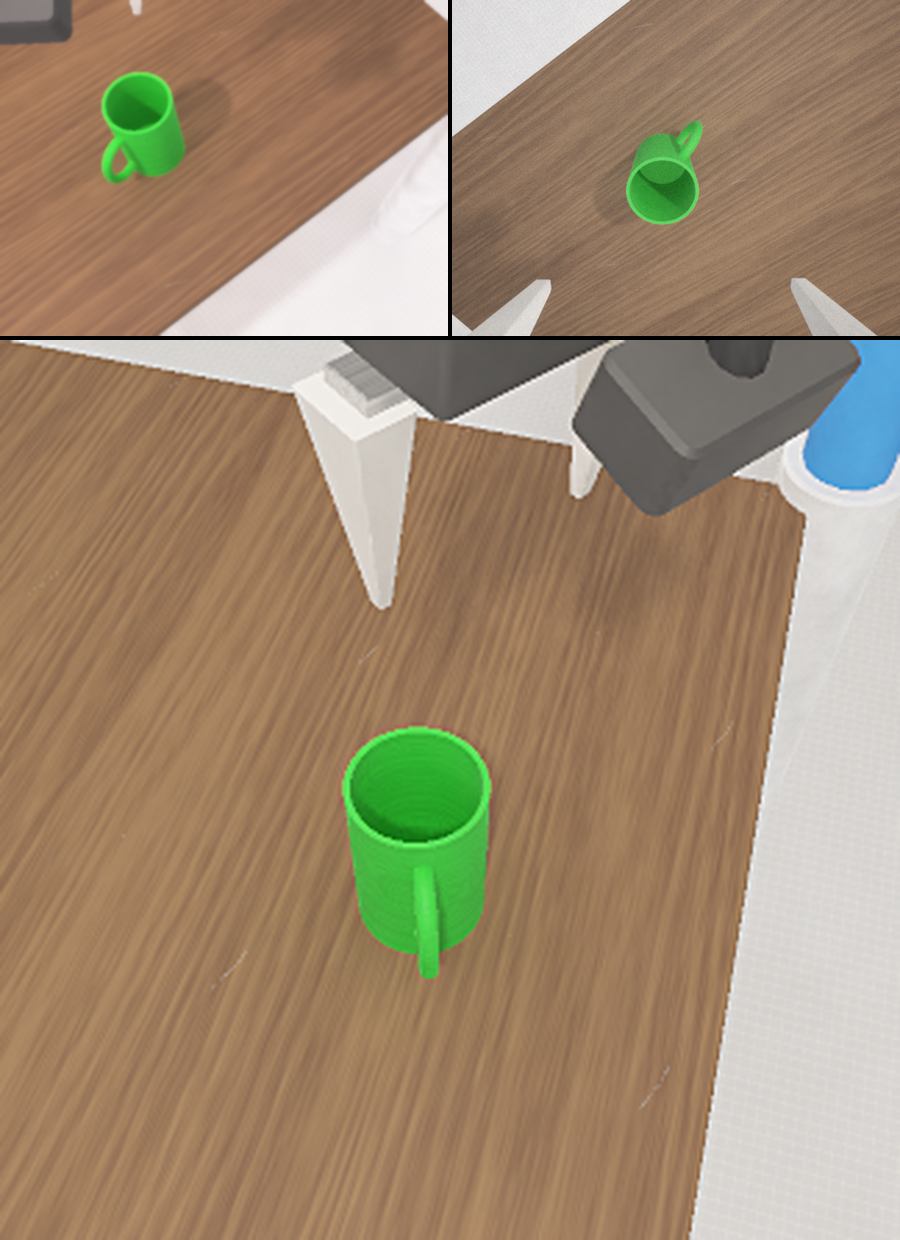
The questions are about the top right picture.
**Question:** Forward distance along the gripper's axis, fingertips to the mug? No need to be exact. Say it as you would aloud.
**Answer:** Thirty centimetres

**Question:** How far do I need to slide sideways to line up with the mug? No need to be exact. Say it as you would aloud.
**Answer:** Left: one centimetre

